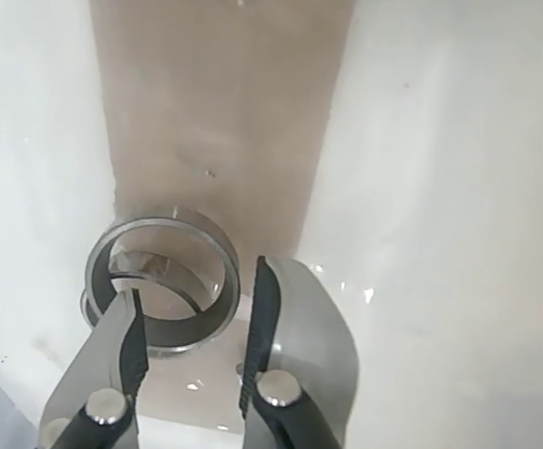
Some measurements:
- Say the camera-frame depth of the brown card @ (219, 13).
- About 10.9 cm.
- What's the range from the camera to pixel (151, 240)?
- About 14.2 cm.
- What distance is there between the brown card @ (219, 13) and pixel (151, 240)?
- About 6.8 cm.
